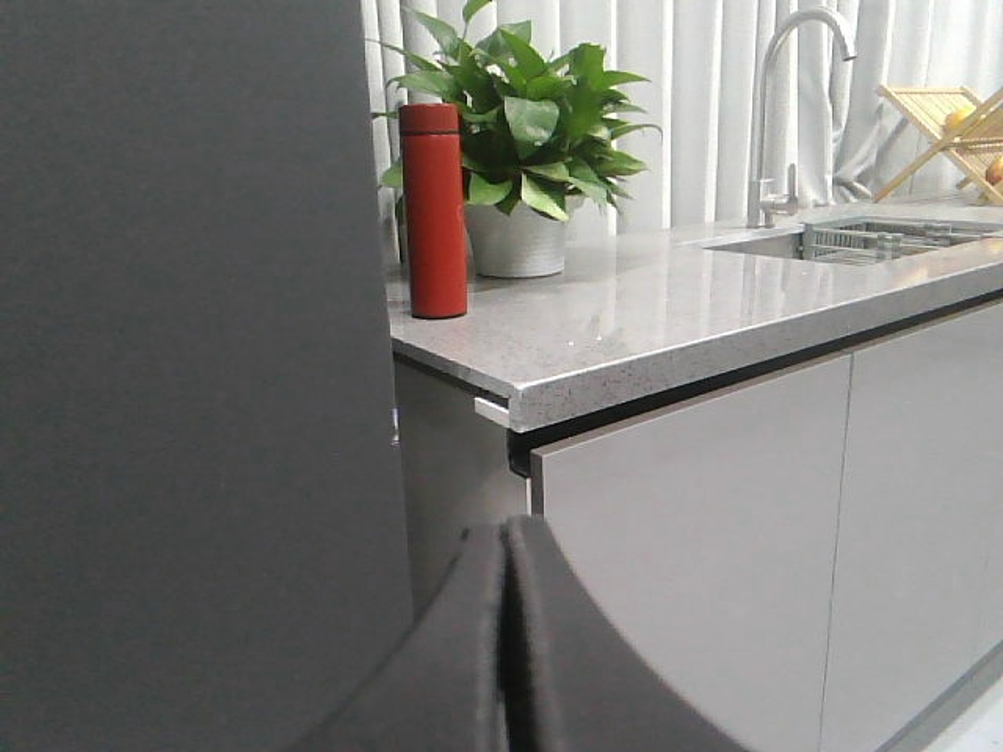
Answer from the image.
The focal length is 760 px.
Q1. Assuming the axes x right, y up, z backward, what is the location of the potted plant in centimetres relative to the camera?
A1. (1.3, 28.3, -100.3)

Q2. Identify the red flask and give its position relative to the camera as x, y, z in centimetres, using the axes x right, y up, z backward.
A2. (-8.3, 17.2, -87.5)

